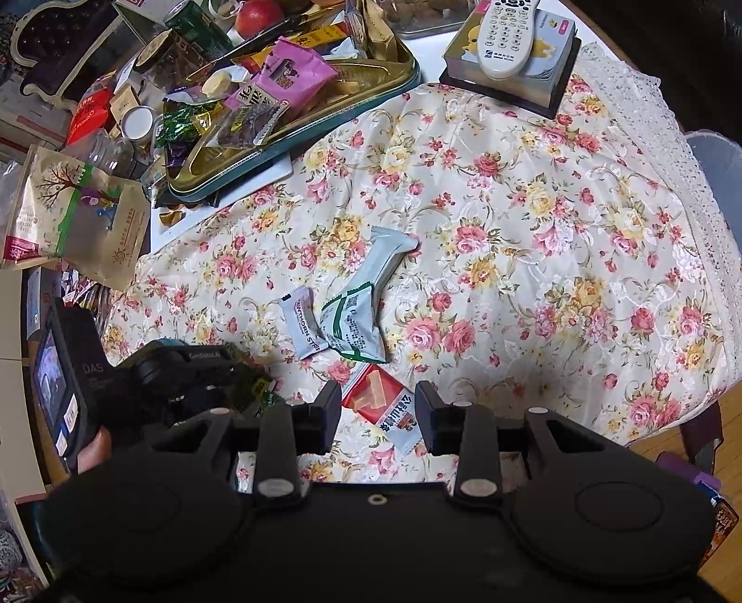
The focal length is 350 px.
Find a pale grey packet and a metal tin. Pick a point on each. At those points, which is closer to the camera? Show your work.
Pale grey packet: pixel (348, 327), depth ≈ 26.2 cm
Metal tin: pixel (209, 47), depth ≈ 36.8 cm
Compare the depths: 26.2 < 36.8
Answer: pale grey packet
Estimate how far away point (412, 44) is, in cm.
32.0
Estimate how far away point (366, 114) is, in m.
0.29
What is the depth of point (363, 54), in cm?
28.6
